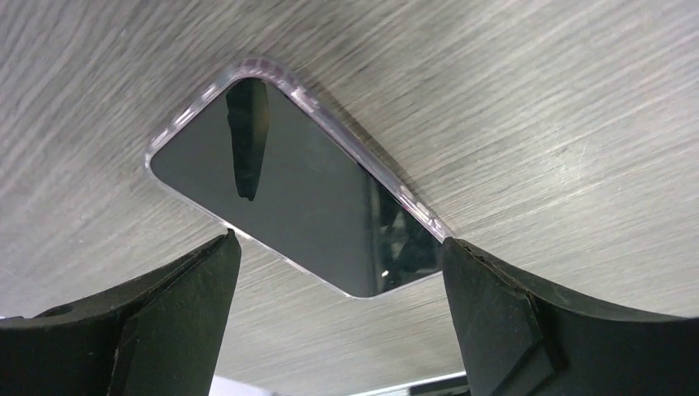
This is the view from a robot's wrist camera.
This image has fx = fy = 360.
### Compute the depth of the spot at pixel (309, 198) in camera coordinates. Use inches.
6.2

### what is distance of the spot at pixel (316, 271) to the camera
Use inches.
7.8

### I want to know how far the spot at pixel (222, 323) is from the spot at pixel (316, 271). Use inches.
3.0

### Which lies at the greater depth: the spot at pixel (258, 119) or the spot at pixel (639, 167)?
spot at pixel (639, 167)

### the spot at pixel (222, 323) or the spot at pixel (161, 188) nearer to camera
spot at pixel (222, 323)

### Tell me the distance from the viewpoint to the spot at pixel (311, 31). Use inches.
4.3

